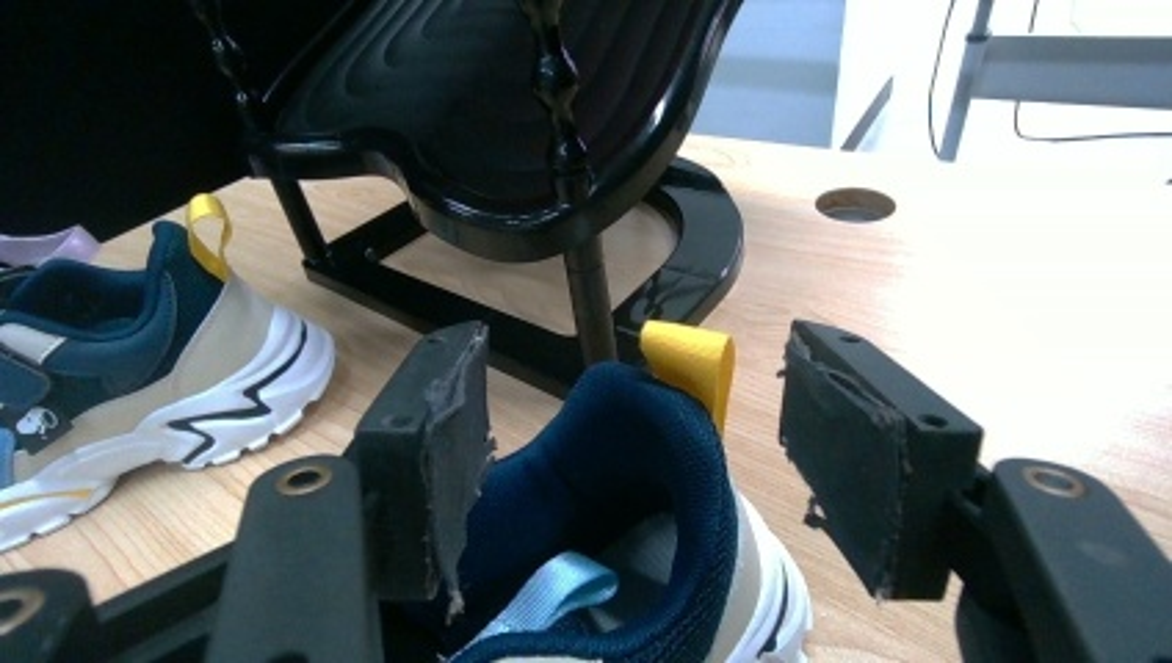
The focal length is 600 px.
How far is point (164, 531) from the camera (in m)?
0.261
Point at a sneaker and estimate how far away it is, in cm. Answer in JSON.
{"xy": [161, 366], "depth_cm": 25.7}
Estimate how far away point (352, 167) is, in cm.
30.1
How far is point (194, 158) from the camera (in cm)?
59.9
